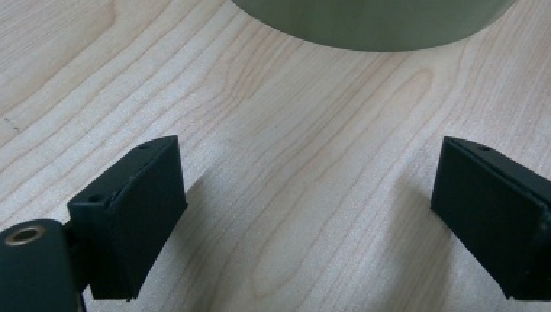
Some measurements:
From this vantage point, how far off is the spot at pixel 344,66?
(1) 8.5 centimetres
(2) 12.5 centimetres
(2) 12.5 centimetres
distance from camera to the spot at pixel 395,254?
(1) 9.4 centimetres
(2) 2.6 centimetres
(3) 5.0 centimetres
(1) 9.4 centimetres
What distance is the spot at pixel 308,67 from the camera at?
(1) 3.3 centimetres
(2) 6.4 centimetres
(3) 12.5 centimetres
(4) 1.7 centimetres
(3) 12.5 centimetres
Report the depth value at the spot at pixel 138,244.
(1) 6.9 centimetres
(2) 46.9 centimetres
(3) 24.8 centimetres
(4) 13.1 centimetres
(1) 6.9 centimetres
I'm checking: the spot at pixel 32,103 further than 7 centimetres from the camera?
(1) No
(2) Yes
(2) Yes
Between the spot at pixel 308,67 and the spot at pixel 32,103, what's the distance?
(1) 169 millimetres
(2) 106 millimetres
(2) 106 millimetres
